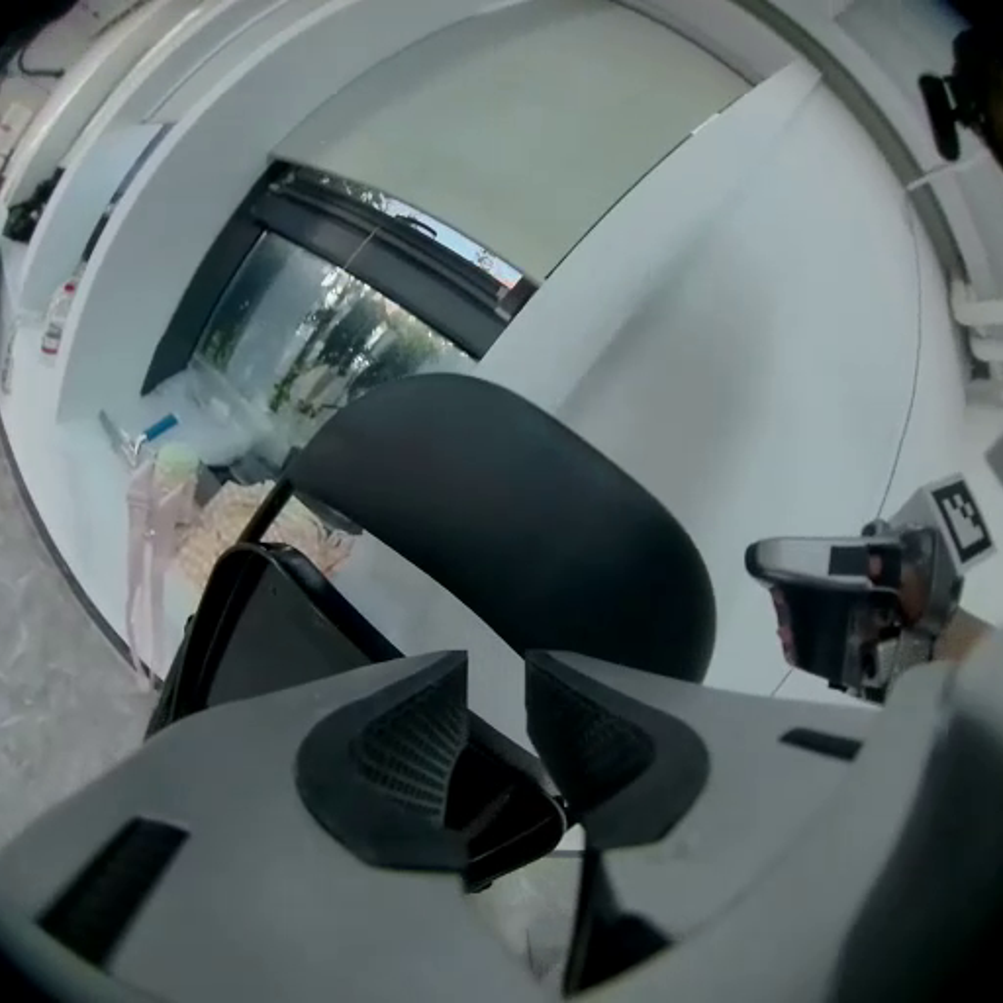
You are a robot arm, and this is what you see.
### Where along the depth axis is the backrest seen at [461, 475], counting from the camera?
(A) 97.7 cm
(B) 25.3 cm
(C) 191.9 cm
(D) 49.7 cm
B

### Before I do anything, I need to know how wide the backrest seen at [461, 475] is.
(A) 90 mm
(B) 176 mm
B

